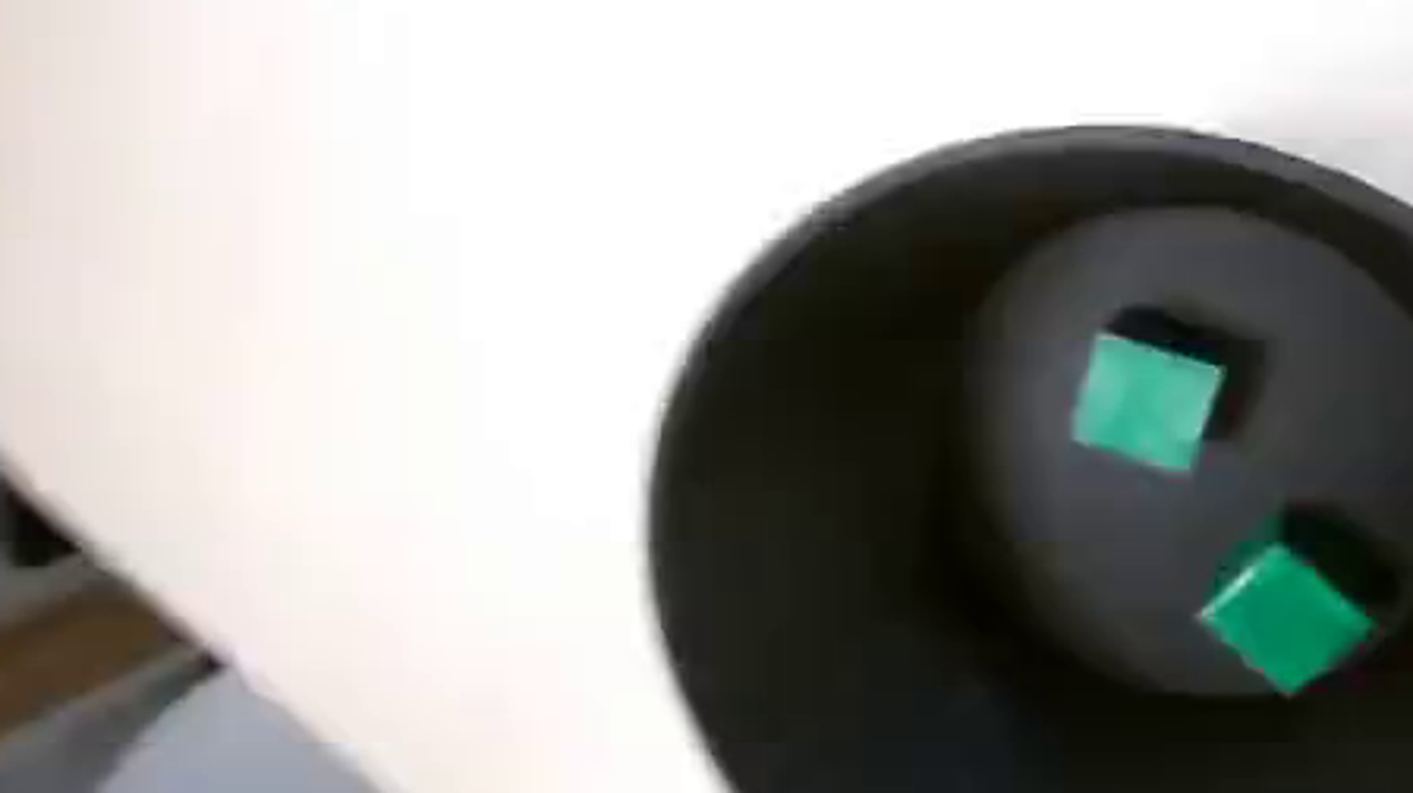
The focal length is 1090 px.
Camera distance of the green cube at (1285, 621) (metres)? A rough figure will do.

Maybe 0.19 m.

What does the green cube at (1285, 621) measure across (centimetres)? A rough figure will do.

About 2 cm.

